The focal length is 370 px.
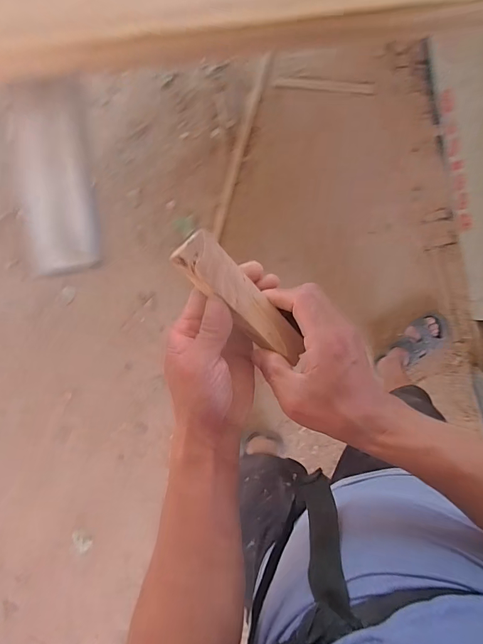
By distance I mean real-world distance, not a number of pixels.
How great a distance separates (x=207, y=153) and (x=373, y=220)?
62.8 cm

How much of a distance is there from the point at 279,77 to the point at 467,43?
1.794ft

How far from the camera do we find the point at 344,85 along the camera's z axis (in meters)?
1.216

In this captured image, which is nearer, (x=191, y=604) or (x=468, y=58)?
(x=191, y=604)

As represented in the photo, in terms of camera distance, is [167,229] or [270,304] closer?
[270,304]

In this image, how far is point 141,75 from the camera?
4.164ft

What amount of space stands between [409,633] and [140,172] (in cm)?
139.2

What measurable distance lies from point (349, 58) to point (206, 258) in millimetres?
1258

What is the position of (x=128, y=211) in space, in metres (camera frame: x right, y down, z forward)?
(-0.408, -0.397, 1.317)

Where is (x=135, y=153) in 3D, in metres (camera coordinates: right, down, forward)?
(-0.380, -0.606, 1.316)

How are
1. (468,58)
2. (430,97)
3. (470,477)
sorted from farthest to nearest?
(430,97), (468,58), (470,477)

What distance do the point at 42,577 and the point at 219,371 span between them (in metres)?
1.581

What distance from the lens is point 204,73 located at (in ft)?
4.138

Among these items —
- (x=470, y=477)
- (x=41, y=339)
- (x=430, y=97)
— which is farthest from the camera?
(x=41, y=339)

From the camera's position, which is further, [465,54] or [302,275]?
[302,275]

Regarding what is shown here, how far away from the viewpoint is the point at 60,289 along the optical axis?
1.324m

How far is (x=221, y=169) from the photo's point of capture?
127.6 cm

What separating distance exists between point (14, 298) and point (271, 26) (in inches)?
51.11

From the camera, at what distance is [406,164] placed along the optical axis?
1.230 meters

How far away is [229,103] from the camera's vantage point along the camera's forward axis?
49.93 inches

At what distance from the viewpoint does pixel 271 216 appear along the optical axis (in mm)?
1311

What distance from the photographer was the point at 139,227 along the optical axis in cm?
132.0

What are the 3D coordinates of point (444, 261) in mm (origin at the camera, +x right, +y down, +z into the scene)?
(664, -198, 1195)
